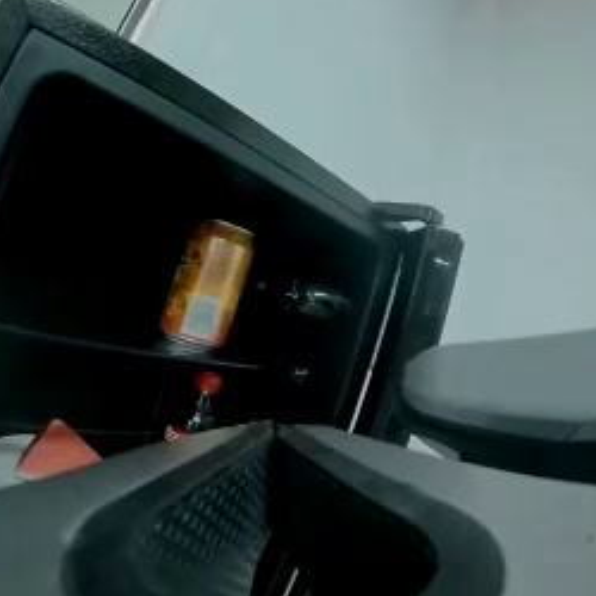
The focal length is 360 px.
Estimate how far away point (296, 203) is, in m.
0.26
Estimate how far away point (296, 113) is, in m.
0.74
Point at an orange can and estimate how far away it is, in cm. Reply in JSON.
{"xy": [220, 251], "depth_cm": 30.8}
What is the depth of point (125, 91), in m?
0.17
